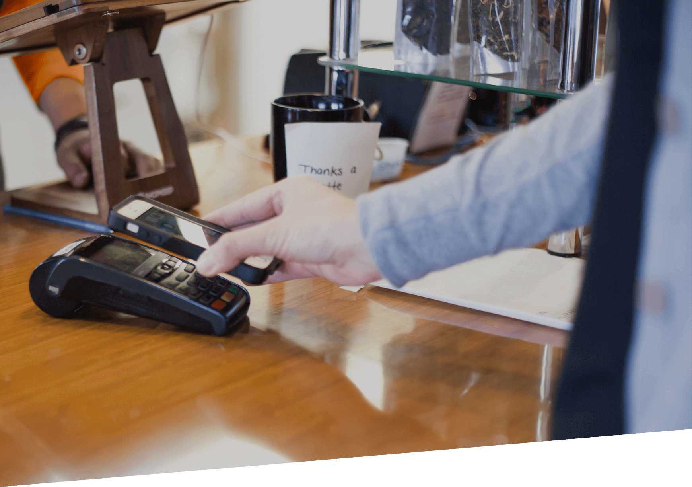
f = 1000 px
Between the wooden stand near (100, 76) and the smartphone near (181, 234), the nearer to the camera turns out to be the smartphone.
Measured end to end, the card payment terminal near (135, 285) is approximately 16.6 centimeters.
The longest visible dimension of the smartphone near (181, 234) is 13.7 centimeters.
